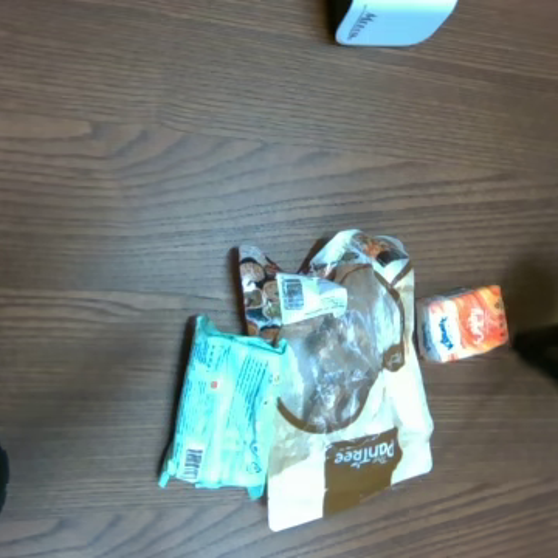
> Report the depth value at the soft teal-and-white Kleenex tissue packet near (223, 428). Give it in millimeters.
About 363 millimeters.
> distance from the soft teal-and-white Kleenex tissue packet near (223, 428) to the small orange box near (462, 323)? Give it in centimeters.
About 21.3 centimeters.
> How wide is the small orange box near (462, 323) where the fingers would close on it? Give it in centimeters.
About 5.4 centimeters.
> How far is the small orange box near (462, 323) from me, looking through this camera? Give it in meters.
About 0.416 meters.
